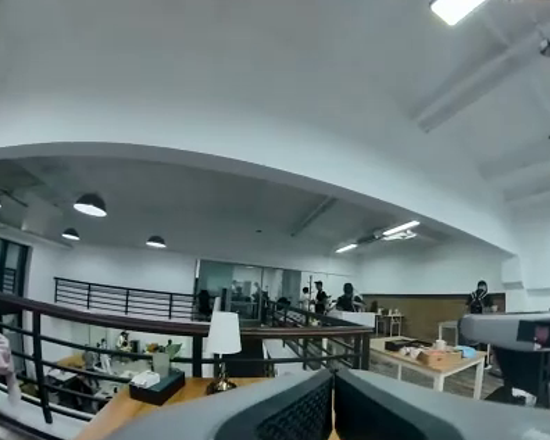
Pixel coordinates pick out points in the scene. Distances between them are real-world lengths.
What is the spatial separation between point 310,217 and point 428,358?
4.54 metres

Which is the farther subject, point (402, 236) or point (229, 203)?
point (229, 203)

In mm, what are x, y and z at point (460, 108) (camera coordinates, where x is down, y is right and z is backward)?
(-1391, 1908, -1714)

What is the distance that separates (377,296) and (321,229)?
2.66 metres

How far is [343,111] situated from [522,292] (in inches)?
171.46

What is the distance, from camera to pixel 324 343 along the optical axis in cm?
246.5

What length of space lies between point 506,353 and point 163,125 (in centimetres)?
202.8

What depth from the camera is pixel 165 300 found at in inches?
229.91

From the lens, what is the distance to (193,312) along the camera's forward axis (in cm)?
593.2

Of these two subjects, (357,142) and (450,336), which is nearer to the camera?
(357,142)

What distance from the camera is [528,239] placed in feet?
6.81

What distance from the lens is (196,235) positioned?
598.3 cm

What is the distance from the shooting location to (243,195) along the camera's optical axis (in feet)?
16.84

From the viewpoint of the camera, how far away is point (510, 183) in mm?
2298

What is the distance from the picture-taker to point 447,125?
218.0 cm

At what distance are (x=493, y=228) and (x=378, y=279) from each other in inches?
148.02

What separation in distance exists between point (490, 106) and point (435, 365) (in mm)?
3037

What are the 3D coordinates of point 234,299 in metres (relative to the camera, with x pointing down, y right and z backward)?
(2.313, -1.306, -6.145)

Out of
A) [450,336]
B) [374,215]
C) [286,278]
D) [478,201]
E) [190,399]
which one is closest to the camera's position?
[190,399]

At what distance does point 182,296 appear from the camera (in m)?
5.91

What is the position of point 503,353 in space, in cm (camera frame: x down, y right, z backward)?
(12.0, 21.5, -9.6)

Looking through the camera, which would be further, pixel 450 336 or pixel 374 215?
pixel 374 215

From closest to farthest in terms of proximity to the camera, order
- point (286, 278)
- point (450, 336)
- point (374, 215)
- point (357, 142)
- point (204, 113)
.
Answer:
point (204, 113) < point (357, 142) < point (450, 336) < point (374, 215) < point (286, 278)
